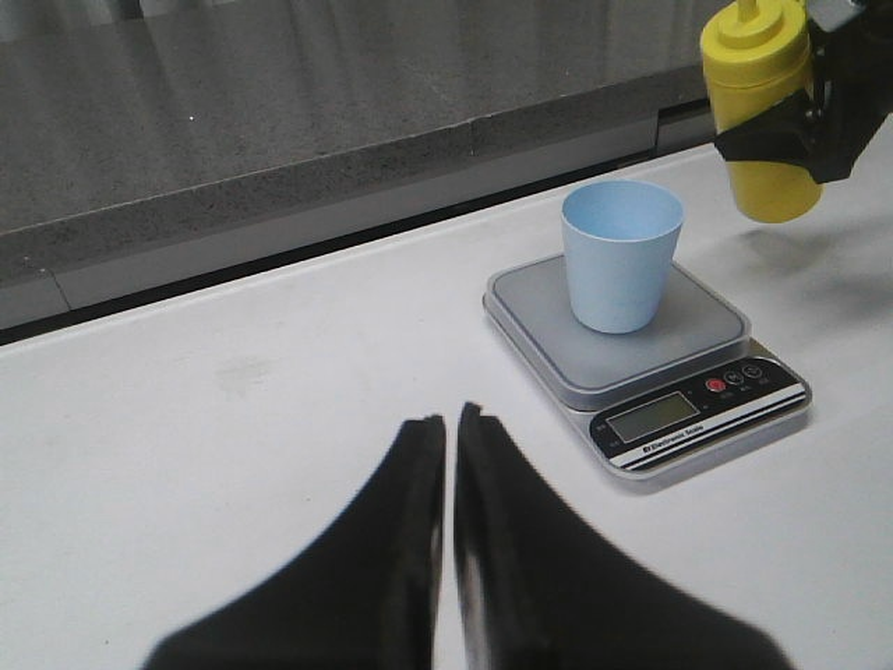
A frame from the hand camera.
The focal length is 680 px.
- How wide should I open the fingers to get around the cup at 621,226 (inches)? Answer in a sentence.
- In reality, the cup at 621,226 is 2.5in wide.
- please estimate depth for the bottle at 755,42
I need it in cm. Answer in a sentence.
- The bottle at 755,42 appears at a camera distance of 41.5cm.
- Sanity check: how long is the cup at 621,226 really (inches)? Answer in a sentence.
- The span of the cup at 621,226 along its longest direction is 3.9in.
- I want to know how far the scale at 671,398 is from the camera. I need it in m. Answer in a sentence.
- Along the camera's viewing axis, the scale at 671,398 is 0.433m out.
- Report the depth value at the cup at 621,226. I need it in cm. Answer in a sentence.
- In camera coordinates, the cup at 621,226 has a depth of 46.4cm.
